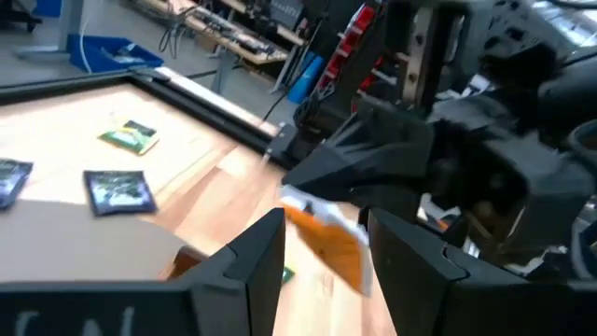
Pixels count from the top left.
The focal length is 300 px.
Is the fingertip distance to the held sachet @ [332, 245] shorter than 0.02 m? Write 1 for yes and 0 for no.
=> 0
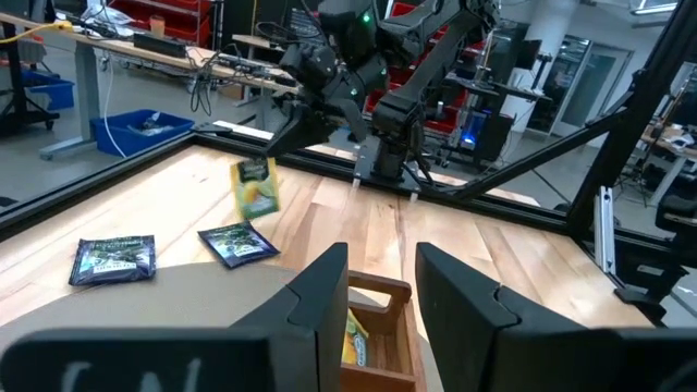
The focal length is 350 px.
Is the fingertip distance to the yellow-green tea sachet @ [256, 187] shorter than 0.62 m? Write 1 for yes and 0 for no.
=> 1
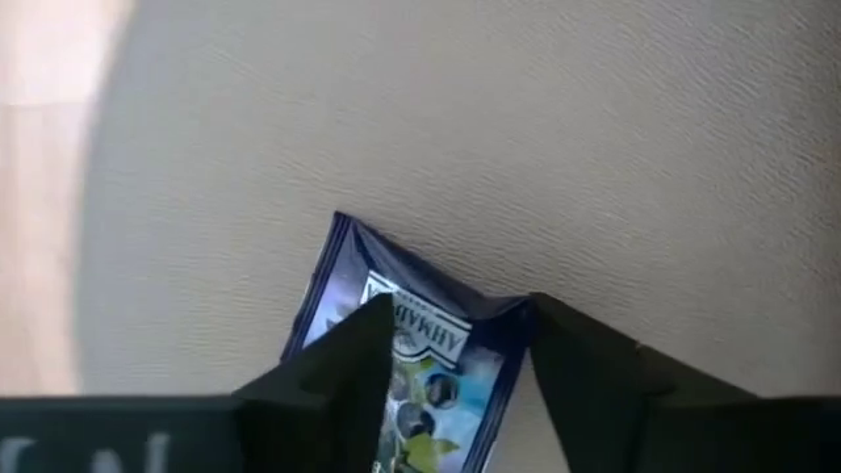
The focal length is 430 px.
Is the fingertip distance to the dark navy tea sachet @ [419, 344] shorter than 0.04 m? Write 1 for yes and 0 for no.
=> 1
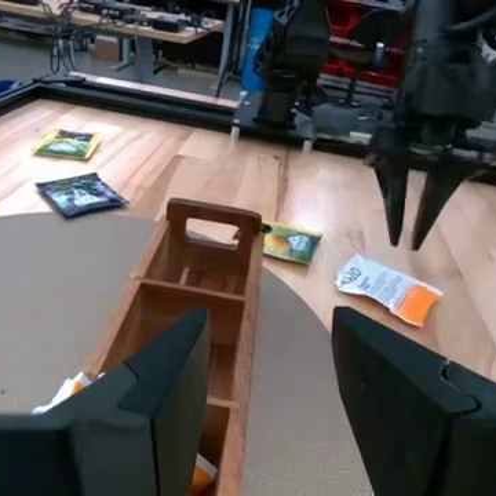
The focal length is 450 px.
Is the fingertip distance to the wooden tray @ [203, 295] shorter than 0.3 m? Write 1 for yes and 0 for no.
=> 1
